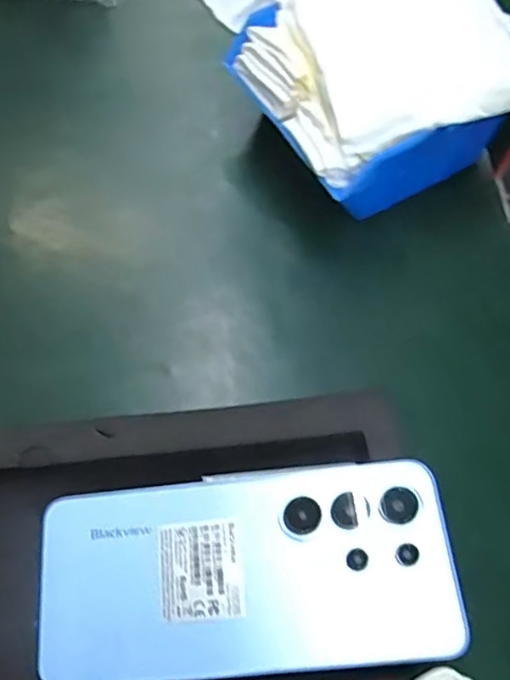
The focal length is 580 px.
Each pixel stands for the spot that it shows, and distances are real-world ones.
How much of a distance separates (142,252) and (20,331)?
0.085 meters

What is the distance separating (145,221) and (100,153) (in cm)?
6.0

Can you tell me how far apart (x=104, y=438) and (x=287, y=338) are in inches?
4.66

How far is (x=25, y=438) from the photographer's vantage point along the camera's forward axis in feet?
0.830

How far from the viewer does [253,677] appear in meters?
0.216

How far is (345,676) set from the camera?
217 millimetres

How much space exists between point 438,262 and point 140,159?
0.645ft

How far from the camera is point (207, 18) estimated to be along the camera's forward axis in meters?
0.437

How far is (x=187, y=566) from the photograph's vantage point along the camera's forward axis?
0.234 metres

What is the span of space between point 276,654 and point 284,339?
0.531 feet

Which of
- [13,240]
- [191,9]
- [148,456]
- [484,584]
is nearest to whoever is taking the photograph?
[148,456]

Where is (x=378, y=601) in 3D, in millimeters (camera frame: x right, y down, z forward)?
(49, 105, 226)

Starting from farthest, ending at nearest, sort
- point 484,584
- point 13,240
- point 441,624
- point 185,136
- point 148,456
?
point 185,136 > point 13,240 > point 484,584 > point 148,456 > point 441,624

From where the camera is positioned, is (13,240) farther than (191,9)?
No

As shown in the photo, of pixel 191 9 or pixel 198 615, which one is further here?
pixel 191 9

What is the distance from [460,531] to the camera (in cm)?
29.7

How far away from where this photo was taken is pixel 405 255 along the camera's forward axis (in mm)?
351

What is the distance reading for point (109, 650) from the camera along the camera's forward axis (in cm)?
22.2

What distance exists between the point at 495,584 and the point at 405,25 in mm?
300

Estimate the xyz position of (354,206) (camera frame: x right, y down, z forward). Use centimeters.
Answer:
(5.5, -7.4, 33.6)

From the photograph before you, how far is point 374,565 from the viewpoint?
23.2 cm

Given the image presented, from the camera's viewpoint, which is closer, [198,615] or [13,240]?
[198,615]

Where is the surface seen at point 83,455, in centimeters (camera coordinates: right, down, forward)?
(-7.7, 5.2, 25.1)
